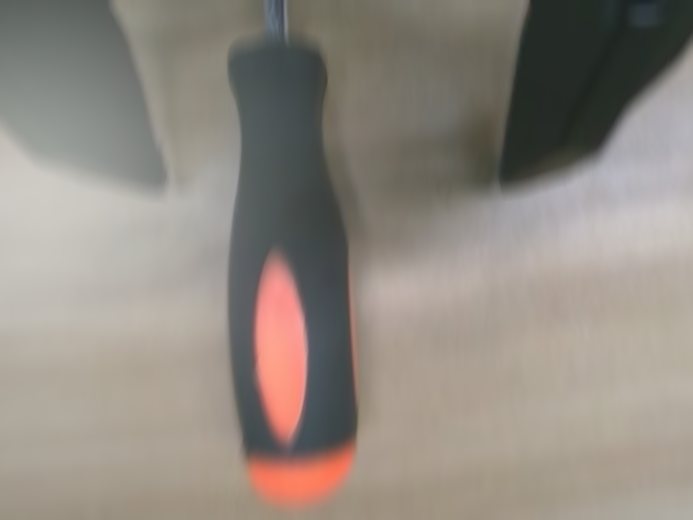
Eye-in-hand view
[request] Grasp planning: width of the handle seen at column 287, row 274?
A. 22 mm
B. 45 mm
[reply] A
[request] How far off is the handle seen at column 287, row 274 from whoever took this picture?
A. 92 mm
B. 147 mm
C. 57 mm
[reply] A
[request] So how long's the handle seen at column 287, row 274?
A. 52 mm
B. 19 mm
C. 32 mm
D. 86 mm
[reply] D
